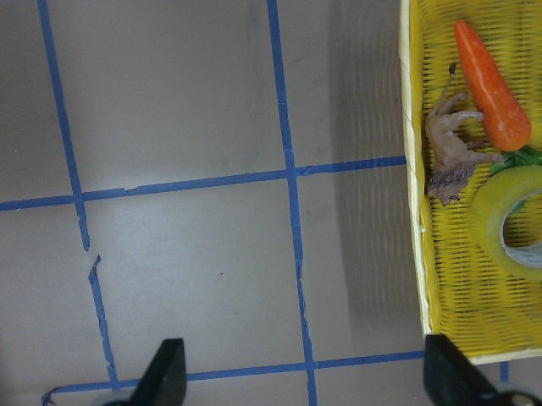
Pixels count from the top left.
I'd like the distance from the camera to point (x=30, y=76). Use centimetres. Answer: Approximately 43.3 cm.
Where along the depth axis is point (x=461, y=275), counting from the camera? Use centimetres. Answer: Looks like 45.1 cm.
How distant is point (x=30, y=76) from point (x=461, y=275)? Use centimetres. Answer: That's roughly 53.2 cm.
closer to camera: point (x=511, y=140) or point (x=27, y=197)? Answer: Point (x=511, y=140) sits closer.
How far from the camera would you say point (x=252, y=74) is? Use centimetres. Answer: Estimated at 42.8 cm.
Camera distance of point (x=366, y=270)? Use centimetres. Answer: It's 46.2 cm away.
